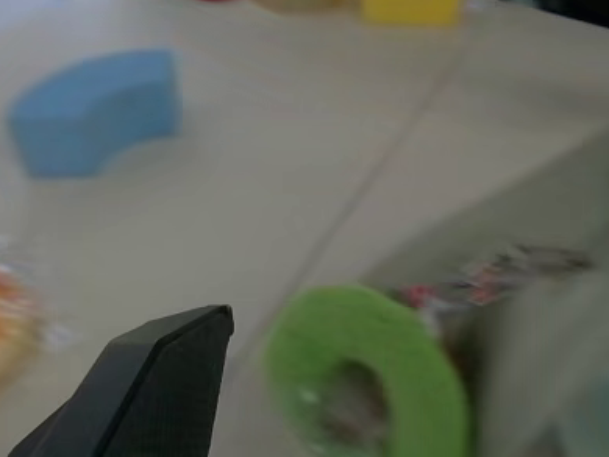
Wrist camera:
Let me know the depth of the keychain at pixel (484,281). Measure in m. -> Roughly 0.186 metres from the viewpoint.
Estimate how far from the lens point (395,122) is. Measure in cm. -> That's 52.0 centimetres.
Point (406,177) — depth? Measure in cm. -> 46.7 centimetres from the camera.
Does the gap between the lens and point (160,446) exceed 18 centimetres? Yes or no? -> no
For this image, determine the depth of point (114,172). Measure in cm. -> Its depth is about 46.0 centimetres.
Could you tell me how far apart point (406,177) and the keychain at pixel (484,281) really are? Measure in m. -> I get 0.287 metres.
